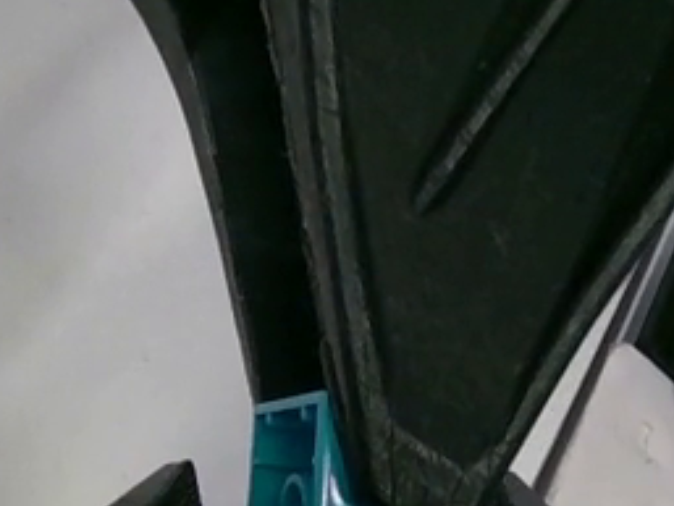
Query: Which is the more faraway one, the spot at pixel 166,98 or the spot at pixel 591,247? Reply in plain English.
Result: The spot at pixel 166,98.
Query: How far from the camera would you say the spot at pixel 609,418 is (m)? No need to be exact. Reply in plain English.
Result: Maybe 0.47 metres.
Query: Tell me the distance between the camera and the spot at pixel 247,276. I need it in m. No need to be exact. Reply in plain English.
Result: About 0.14 metres.
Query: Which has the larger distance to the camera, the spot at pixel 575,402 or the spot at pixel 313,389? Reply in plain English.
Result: My answer is the spot at pixel 575,402.
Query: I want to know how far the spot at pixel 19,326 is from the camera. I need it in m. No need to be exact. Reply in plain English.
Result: Approximately 0.37 metres.
